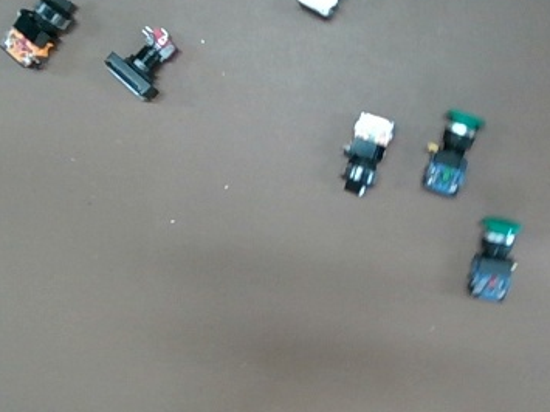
Q: At what distance from the camera does point (456, 329) appear? Measure in metres. Round it. Format: JSON
A: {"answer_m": 0.60}
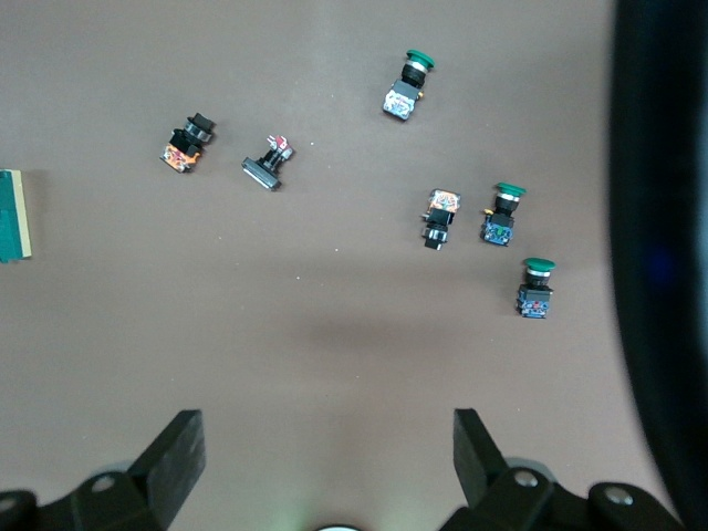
Q: At what distance from the camera does point (224, 56) appear? Measure in metres. Round it. Format: JSON
A: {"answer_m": 0.55}
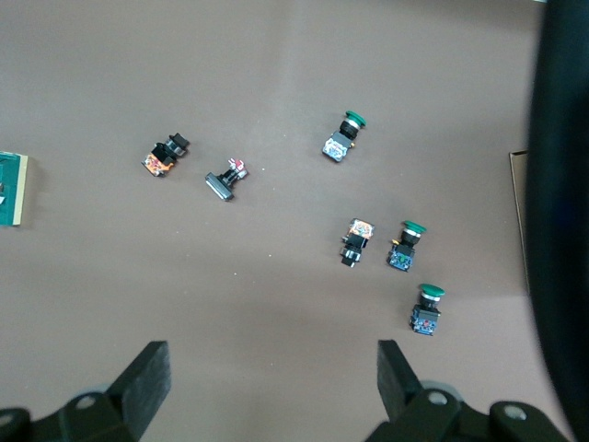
Q: At what distance from the camera does point (137, 277) appear? Measure in metres. Round it. Format: JSON
A: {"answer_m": 0.61}
